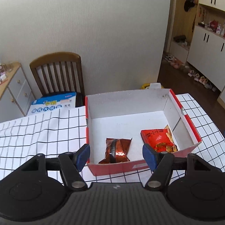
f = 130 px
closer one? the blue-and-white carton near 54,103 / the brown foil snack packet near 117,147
The brown foil snack packet is closer to the camera.

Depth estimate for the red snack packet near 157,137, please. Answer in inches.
Somewhere near 13.1 inches.

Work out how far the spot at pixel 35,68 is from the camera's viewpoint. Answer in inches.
Its depth is about 34.7 inches.

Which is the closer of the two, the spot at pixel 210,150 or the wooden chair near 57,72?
Should be the spot at pixel 210,150.

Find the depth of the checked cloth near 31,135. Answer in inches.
15.9 inches from the camera.

